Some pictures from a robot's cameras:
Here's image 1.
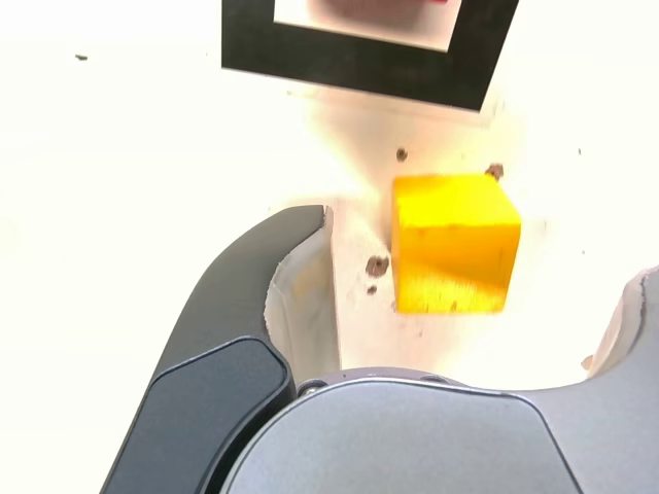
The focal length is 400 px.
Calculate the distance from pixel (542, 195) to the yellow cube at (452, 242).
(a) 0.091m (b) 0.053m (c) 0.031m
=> (b) 0.053m
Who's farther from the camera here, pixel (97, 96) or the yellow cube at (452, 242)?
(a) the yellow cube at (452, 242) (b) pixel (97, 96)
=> (b) pixel (97, 96)
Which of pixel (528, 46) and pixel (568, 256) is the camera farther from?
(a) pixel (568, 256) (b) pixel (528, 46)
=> (a) pixel (568, 256)
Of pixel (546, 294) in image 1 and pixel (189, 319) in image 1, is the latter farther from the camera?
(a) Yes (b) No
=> (b) No
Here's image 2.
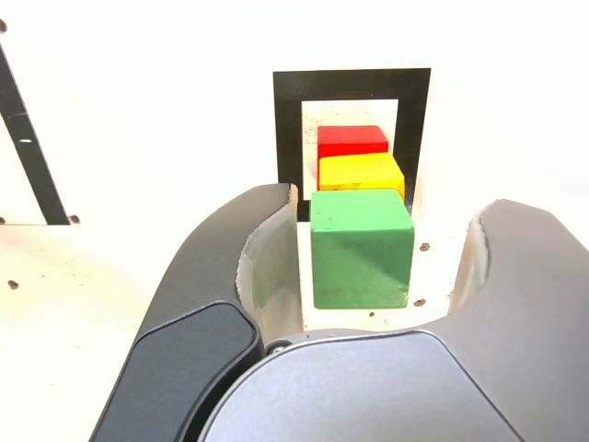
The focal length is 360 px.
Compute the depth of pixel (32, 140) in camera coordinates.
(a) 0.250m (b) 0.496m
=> (a) 0.250m
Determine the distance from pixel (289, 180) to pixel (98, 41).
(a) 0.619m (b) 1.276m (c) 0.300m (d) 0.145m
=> (d) 0.145m
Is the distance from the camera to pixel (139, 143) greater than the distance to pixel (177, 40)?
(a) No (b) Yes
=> (b) Yes
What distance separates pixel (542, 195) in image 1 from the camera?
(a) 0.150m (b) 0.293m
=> (a) 0.150m
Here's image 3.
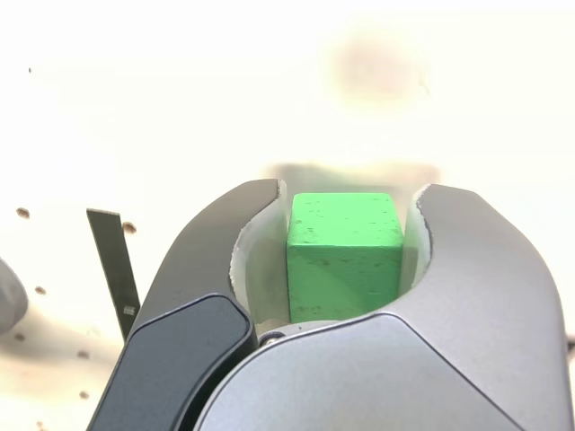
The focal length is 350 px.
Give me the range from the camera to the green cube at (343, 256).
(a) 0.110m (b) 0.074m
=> (a) 0.110m
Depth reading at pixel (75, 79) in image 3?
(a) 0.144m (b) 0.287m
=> (a) 0.144m
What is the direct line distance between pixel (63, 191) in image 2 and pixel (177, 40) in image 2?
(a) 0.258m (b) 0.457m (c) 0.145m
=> (c) 0.145m
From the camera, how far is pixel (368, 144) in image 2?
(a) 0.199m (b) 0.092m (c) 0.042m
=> (a) 0.199m
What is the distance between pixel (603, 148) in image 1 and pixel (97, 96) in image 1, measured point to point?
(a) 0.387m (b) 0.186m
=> (b) 0.186m
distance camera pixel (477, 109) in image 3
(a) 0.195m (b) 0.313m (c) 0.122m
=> (c) 0.122m
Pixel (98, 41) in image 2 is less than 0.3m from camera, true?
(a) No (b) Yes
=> (b) Yes
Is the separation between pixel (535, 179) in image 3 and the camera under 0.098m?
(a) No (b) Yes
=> (a) No
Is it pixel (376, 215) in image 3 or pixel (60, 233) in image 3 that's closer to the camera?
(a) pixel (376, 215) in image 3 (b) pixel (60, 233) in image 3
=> (a) pixel (376, 215) in image 3
